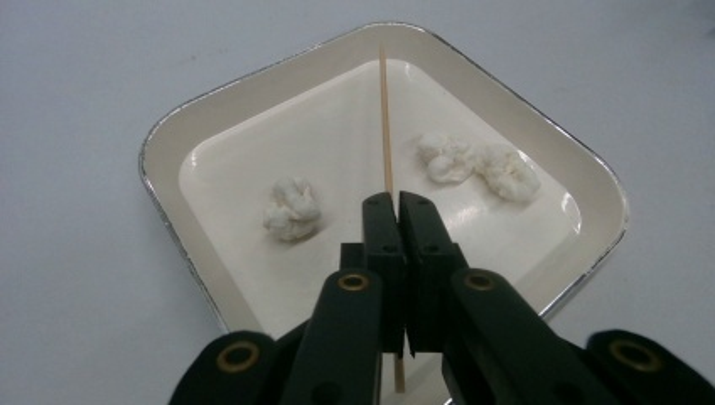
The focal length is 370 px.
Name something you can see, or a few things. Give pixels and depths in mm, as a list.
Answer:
- thin wooden skewer (385, 127): 171 mm
- white square tray (171, 152): 154 mm

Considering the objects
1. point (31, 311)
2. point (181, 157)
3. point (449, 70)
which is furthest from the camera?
point (449, 70)

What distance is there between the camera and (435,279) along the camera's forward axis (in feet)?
0.25

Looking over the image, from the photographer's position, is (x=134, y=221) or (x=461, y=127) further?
(x=461, y=127)

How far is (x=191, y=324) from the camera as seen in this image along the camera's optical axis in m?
0.13

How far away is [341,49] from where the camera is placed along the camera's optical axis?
184 mm

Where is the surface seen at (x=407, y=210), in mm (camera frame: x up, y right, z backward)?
(-2, 13, -94)

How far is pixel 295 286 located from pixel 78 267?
0.273 feet

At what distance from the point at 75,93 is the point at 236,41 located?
3.39 inches

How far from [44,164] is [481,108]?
0.20 metres

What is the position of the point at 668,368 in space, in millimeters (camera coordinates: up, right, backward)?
(-25, 46, -54)

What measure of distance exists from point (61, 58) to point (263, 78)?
0.12 m

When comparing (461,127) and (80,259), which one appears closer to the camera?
(80,259)

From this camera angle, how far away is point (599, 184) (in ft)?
0.48

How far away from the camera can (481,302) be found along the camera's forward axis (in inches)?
2.54

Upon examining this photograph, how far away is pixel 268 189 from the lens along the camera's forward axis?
0.15 meters

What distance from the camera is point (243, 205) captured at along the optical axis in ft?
0.49

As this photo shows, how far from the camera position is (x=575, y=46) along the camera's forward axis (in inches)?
8.47
